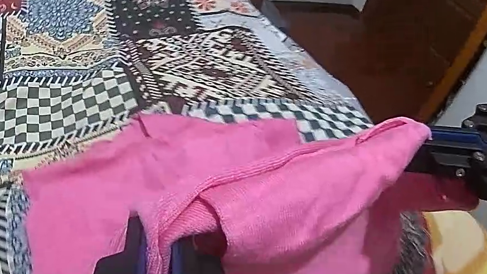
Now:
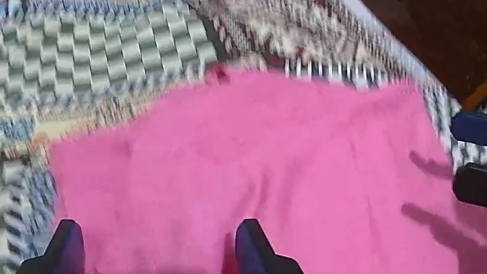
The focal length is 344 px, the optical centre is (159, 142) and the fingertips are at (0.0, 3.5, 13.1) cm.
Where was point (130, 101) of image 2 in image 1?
[77, 142]
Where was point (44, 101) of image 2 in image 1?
[19, 146]
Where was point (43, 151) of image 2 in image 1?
[19, 178]
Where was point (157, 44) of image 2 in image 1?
[97, 100]
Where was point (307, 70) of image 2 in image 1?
[202, 108]
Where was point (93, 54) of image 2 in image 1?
[52, 111]
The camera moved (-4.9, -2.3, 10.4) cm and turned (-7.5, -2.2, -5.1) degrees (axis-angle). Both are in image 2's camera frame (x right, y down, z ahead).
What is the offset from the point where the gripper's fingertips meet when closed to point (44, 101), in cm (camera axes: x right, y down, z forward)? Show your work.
In image 1: (19, 146)
Lens distortion: too large to triangulate
Depth by eye ~ 25.6 cm
Right of the camera ~ -9.0 cm
Down from the camera ~ -3.1 cm
From the fingertips = (right, down, depth) - fingertips = (-9.0, -3.1, 25.6) - (0.0, 3.5, 13.1) = (-9.0, -6.6, 12.5) cm
Would closing now pinch that exact spot? no
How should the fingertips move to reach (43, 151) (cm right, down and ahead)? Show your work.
In image 1: (19, 178)
Lens distortion: too large to triangulate
Depth by eye ~ 21.9 cm
Right of the camera ~ -7.8 cm
Down from the camera ~ 0.6 cm
From the fingertips = (right, down, depth) - fingertips = (-7.8, 0.6, 21.9) - (0.0, 3.5, 13.1) = (-7.8, -2.9, 8.8) cm
Would closing now pinch that exact spot? no
